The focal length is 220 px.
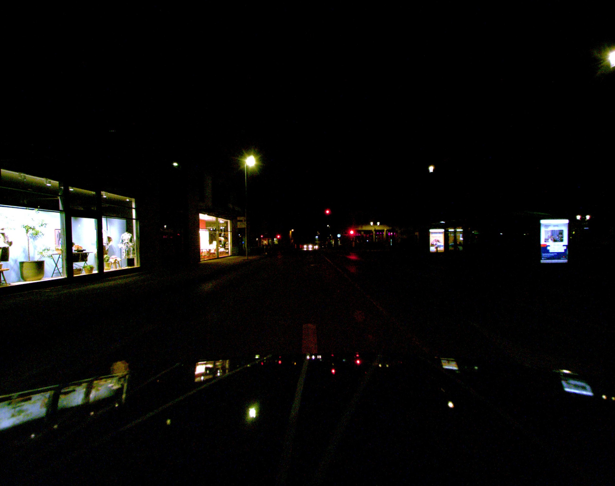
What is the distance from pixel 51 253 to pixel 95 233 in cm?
132

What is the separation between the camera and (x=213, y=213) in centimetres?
1633

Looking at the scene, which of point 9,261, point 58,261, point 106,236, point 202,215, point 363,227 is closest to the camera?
point 9,261

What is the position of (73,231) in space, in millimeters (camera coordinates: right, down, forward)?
(-8981, -552, 8258)

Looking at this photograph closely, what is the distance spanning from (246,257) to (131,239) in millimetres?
11019

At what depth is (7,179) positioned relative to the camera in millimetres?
6638

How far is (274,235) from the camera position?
53.1 metres

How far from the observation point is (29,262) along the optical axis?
22.9 feet

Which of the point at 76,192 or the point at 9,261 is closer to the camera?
the point at 9,261

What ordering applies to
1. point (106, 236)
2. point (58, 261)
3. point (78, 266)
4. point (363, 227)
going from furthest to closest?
point (363, 227) > point (106, 236) > point (78, 266) > point (58, 261)

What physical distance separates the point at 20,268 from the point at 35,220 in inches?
65.8

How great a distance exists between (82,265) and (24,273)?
1.53 meters

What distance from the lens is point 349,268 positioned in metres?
12.7

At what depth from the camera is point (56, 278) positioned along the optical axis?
7.70m

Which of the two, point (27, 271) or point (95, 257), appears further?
point (95, 257)

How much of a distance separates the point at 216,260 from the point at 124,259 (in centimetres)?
795

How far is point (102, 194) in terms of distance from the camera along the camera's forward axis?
8665 millimetres

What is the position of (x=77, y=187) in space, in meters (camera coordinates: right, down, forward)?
(-8.20, -2.05, 7.68)

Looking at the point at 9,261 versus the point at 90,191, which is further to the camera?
the point at 90,191

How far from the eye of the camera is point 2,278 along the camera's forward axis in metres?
6.38

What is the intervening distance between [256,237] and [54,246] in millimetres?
45802

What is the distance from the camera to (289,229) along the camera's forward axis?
64203mm

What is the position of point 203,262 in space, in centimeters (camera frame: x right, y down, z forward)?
(-773, 126, 1587)
